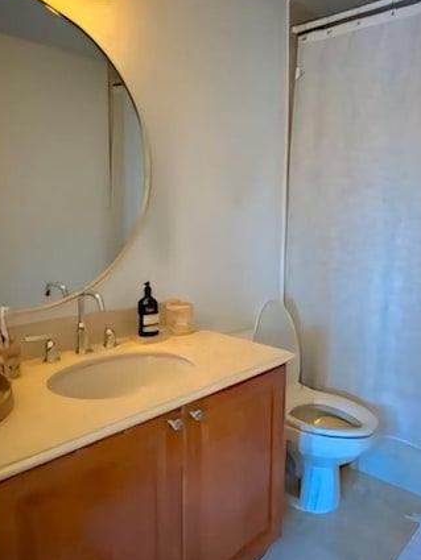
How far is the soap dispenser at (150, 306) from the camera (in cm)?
165.1
